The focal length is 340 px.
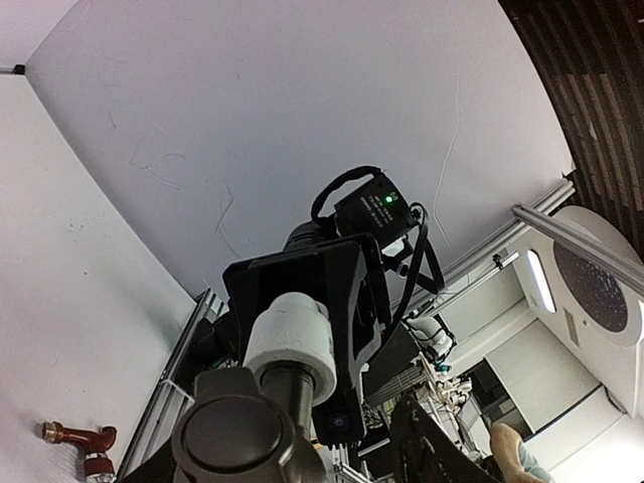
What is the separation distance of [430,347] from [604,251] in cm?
164.0

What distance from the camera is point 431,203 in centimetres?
71.4

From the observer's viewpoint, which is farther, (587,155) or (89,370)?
(587,155)

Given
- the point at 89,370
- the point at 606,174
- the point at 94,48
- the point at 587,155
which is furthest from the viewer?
the point at 587,155

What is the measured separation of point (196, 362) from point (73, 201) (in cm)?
39.2

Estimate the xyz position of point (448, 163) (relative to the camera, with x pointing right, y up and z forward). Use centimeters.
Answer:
(28.9, 15.3, 68.5)

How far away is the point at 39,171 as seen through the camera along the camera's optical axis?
0.493 meters

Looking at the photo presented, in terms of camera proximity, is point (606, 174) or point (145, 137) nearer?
point (145, 137)

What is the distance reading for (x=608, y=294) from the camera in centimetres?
207.5

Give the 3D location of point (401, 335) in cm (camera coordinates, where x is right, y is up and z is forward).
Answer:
(40.4, -45.8, 148.5)

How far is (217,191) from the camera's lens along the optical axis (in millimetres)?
698

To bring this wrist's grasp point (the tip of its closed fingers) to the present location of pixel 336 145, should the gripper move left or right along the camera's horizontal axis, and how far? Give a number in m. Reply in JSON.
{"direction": "right", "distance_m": 0.046}

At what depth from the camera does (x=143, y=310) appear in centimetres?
57.3

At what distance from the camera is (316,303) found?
16.0cm

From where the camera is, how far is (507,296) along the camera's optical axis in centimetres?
484.5

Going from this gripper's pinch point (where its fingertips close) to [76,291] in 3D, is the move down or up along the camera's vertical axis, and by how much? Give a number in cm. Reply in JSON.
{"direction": "down", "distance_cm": 3.8}

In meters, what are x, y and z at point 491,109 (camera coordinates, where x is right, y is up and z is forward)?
(0.386, 0.273, 0.641)

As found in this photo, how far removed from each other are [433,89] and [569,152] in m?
0.403

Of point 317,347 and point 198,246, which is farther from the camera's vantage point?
point 198,246

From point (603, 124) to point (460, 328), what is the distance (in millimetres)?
4178

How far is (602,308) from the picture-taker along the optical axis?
2.254 meters

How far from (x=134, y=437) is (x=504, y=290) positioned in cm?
553.4

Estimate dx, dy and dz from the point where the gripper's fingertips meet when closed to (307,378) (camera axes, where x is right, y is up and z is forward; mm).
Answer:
(-3, -1, 24)

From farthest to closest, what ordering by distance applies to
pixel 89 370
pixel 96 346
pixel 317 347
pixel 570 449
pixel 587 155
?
pixel 570 449 > pixel 587 155 > pixel 96 346 > pixel 89 370 > pixel 317 347

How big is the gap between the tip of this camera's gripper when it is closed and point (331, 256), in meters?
0.094

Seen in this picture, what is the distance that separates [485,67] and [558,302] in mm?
4135

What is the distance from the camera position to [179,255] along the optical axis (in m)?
0.732
